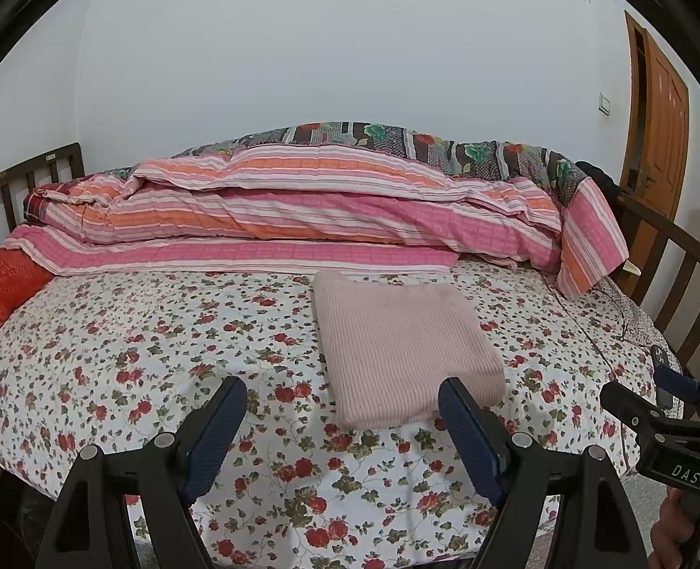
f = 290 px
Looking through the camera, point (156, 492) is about 0.047 m away.
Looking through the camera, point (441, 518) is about 0.214 m away.
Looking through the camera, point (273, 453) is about 0.245 m away.
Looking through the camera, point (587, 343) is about 0.407 m away.
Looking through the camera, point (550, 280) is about 0.644 m away.
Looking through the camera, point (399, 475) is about 0.238 m away.
